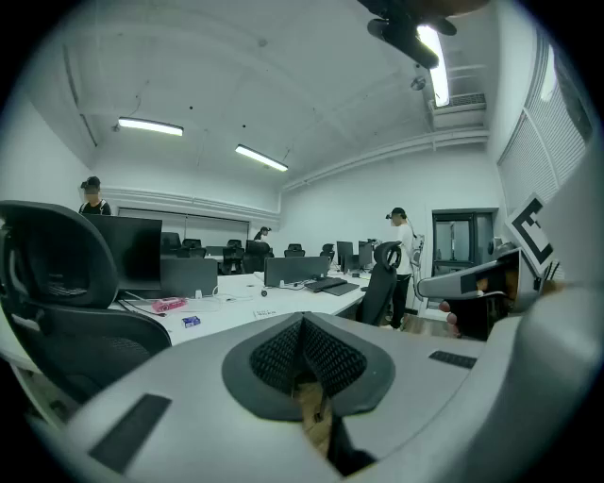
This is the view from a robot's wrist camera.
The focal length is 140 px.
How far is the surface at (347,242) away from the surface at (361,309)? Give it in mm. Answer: The straight-line distance between the surface at (347,242) and the surface at (361,309) is 1533 mm.
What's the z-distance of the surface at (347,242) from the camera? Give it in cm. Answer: The z-distance from the camera to the surface at (347,242) is 230.7 cm.
